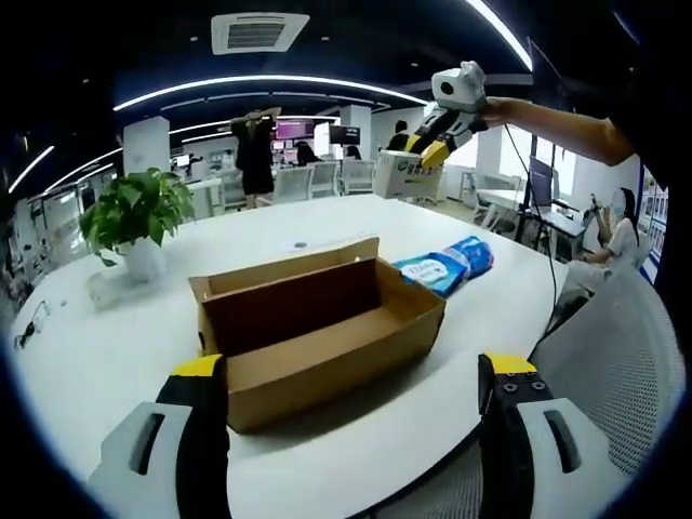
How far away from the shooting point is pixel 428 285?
412 mm

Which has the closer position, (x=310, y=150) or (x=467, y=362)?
(x=467, y=362)

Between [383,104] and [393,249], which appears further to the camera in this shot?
[383,104]

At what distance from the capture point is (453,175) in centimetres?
495.7

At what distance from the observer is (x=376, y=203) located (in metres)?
1.142

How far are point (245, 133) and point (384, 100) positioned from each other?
5001mm

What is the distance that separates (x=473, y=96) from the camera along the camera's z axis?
242 mm

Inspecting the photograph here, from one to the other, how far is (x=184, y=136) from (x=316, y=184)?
512.8 centimetres

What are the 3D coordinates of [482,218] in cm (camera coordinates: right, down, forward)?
(143.4, -42.4, 224.3)

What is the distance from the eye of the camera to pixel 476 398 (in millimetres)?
220

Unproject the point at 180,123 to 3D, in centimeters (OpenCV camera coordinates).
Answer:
(-473.8, -361.6, 403.1)

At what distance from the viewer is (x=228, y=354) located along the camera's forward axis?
10.91 inches

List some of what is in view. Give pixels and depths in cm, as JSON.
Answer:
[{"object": "blue packet", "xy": [446, 265], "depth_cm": 48.1}, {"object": "open cardboard box", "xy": [318, 324], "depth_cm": 35.4}, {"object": "white tissue pack", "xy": [398, 173], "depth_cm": 28.3}]

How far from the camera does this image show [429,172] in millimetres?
313

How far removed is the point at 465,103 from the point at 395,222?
0.618 metres

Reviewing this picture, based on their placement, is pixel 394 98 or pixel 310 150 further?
pixel 394 98

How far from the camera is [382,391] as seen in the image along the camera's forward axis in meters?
0.246

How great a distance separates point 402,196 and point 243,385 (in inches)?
13.31
